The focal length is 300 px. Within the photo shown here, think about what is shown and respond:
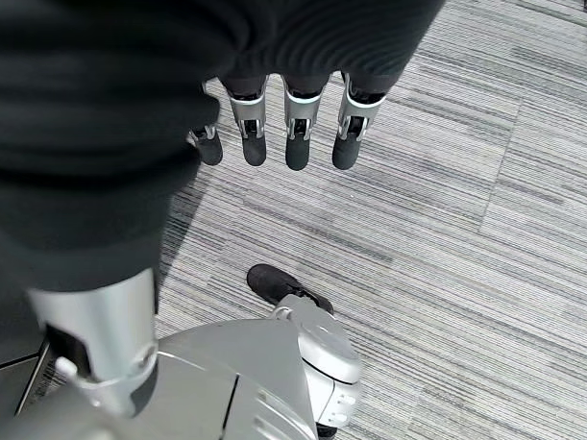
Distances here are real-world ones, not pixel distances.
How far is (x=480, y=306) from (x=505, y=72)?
466mm

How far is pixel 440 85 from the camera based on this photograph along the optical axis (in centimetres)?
64.7

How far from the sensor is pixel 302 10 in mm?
64

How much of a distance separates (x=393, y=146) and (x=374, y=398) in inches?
18.94

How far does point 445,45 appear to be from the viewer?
0.663m

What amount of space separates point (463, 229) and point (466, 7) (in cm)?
47.1

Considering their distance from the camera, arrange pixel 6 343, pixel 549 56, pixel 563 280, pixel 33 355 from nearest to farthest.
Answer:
pixel 6 343 < pixel 33 355 < pixel 563 280 < pixel 549 56

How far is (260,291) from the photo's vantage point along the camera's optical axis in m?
0.582

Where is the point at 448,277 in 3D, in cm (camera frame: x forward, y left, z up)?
(58.1, -28.7, -10.7)

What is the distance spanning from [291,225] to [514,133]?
466 millimetres

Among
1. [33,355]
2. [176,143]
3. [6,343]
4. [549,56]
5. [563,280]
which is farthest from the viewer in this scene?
[549,56]

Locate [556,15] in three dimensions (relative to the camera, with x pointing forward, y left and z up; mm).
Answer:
(661, -540, 419)

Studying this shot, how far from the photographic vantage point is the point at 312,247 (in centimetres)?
60.1

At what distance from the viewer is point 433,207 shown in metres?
0.605

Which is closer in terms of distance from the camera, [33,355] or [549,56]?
[33,355]

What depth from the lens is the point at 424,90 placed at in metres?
0.647

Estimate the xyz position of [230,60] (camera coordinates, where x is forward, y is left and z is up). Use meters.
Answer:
(0.067, 0.014, 0.035)

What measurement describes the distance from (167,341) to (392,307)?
513 millimetres

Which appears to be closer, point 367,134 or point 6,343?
point 6,343

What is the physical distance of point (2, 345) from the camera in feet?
1.007

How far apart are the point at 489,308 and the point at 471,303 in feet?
0.105

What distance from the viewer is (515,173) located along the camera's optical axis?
23.98 inches

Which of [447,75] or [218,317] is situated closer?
[218,317]
